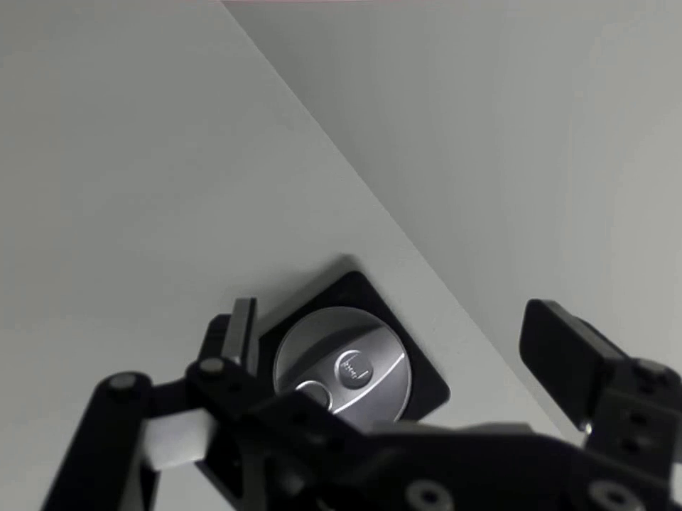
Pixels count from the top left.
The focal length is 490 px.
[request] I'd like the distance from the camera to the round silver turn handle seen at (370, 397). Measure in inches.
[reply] 10.6 in
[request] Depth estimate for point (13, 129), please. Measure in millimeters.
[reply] 265 mm
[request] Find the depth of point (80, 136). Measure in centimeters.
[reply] 27.4 cm
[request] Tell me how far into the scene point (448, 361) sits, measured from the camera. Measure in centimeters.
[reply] 30.7 cm
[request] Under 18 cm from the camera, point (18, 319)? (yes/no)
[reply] No
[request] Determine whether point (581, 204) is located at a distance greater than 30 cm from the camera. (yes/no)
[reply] Yes
